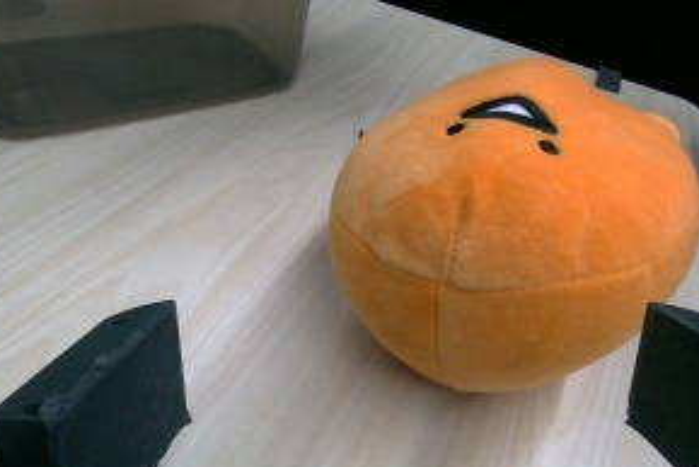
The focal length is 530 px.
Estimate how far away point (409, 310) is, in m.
0.15
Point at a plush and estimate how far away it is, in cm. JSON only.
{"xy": [513, 223], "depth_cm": 13.5}
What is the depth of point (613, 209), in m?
0.14
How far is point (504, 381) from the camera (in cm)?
16.3
